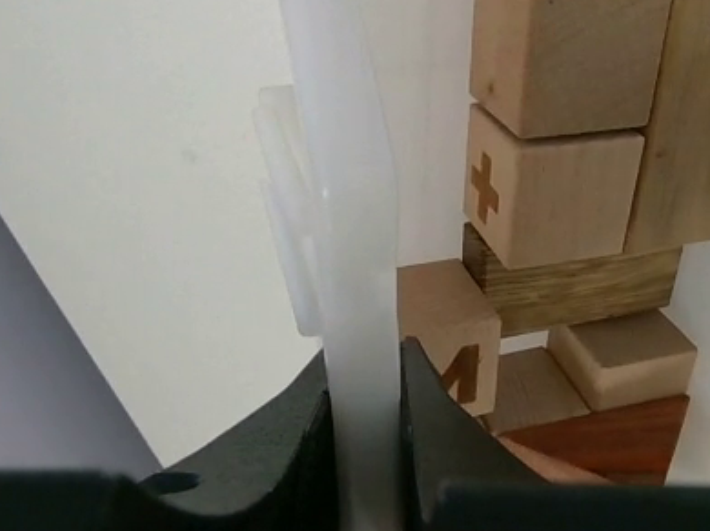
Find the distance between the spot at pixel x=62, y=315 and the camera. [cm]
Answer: 47.8 cm
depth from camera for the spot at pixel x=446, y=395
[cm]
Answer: 10.4 cm
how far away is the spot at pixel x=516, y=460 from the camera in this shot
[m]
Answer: 0.082 m
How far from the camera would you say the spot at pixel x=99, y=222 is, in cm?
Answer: 38.6 cm
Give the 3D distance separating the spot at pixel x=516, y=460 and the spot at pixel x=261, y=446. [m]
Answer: 0.030 m
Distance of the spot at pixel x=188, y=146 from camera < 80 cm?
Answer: Yes
